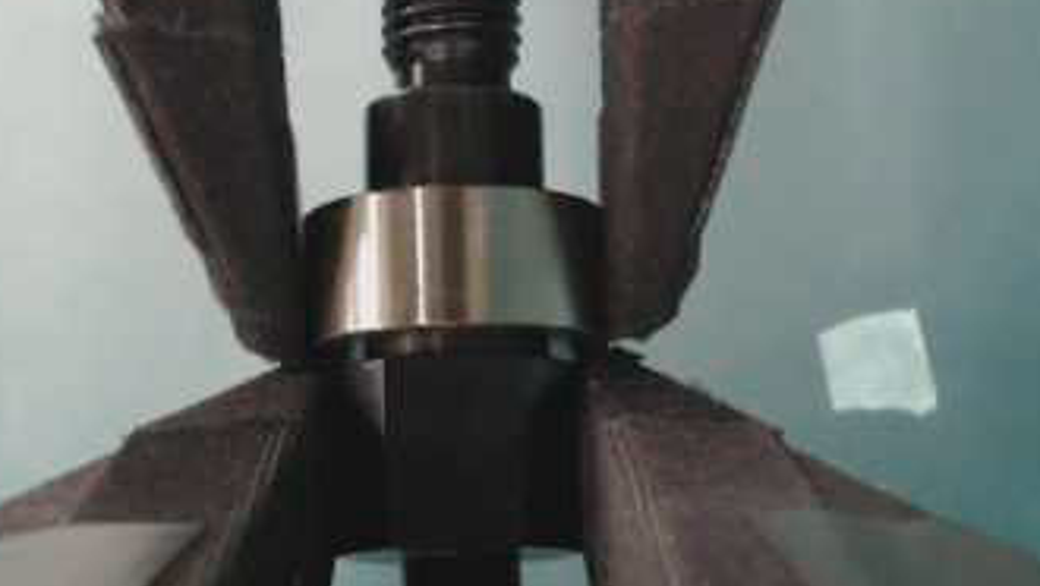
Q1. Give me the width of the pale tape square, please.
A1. 1.2 cm

